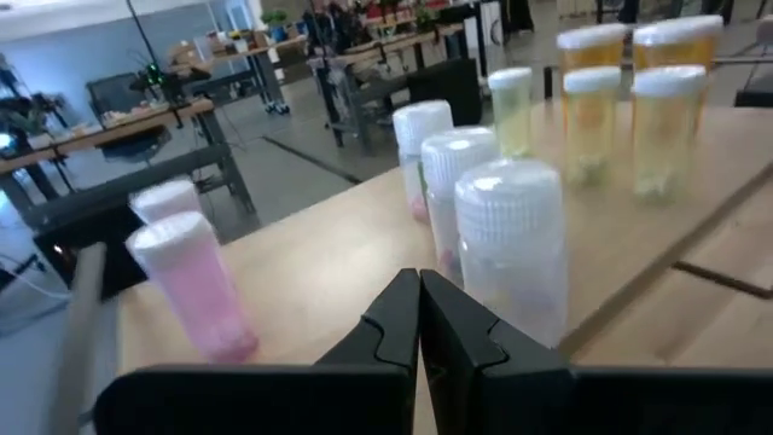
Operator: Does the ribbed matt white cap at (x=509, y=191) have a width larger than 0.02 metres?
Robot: Yes.
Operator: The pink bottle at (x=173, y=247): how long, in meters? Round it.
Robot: 0.07 metres.
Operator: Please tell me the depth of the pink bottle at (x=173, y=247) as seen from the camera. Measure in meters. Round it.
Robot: 0.14 metres.
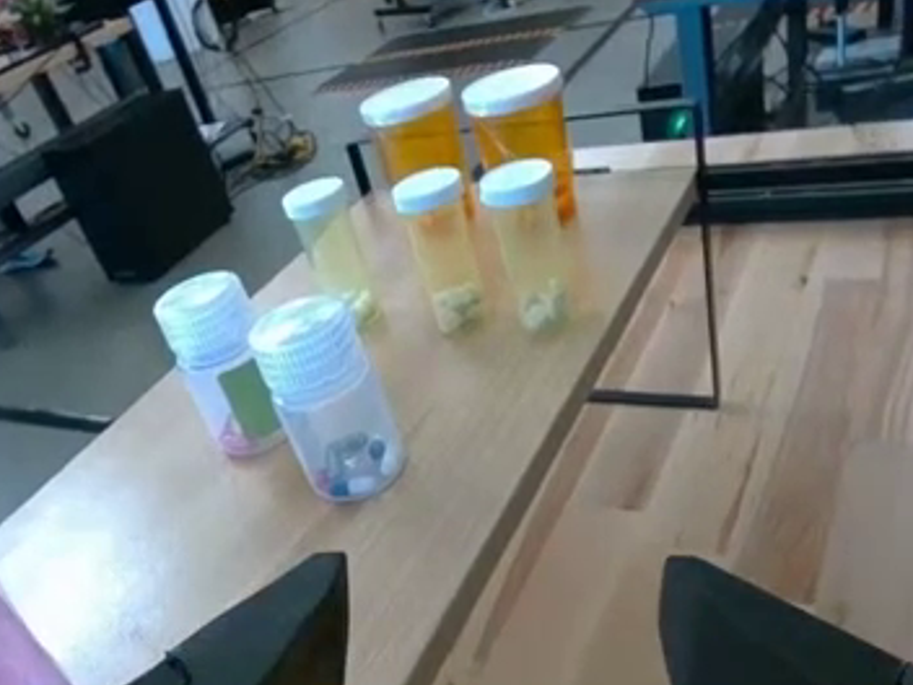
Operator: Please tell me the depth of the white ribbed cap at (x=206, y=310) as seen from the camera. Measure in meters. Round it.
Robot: 0.28 metres.
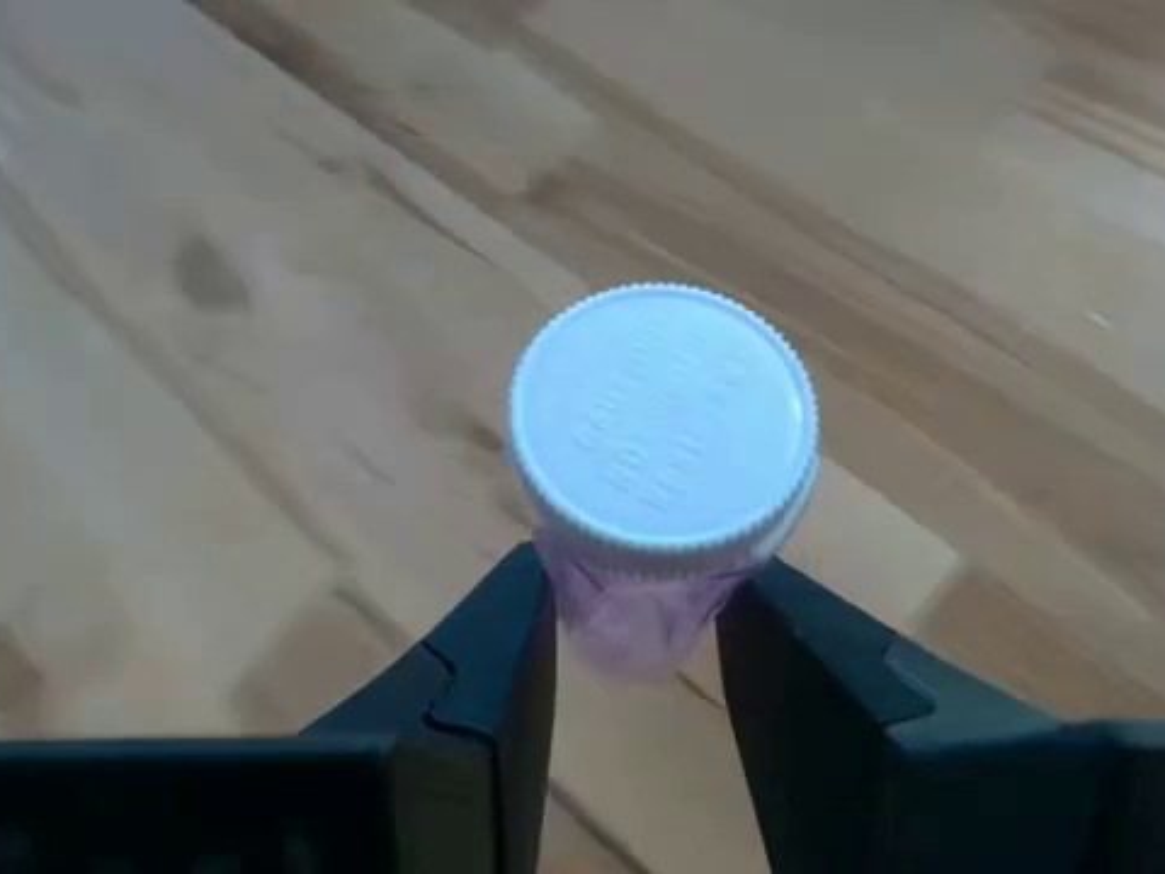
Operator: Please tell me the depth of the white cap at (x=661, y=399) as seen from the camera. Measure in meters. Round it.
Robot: 0.07 metres.
